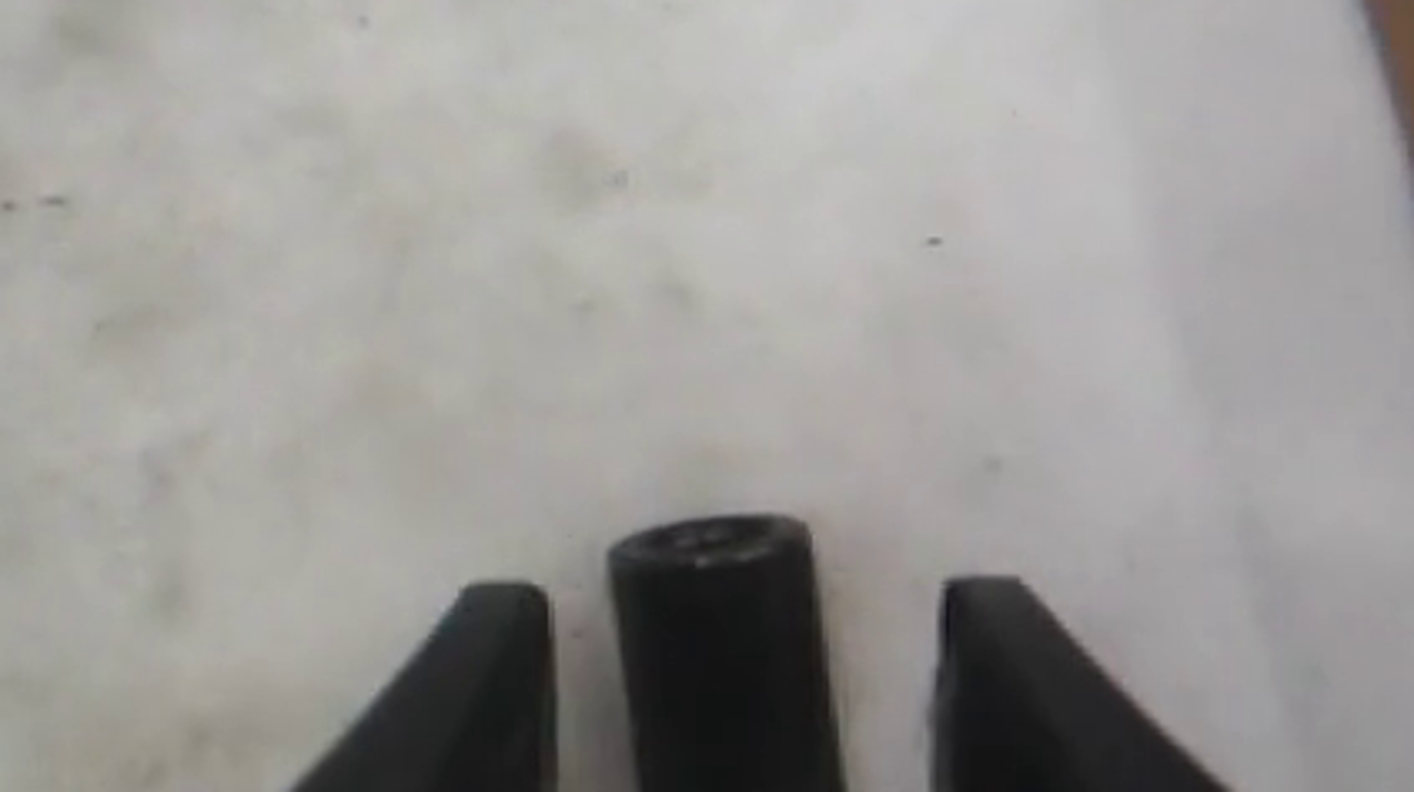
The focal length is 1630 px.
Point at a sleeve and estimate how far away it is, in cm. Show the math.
Pixel: (733, 756)
Endpoints: (632, 757), (837, 729)
Apparent span = sqrt((837 - 632)**2 + (757 - 729)**2) = 207 px
Real span ~ 1.7 cm
Depth = focal length * real span / apparent span = 1630 * 1.7 / 207 = 13.4 cm
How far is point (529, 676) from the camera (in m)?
0.103
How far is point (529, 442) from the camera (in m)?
0.146
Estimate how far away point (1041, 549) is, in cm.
15.4
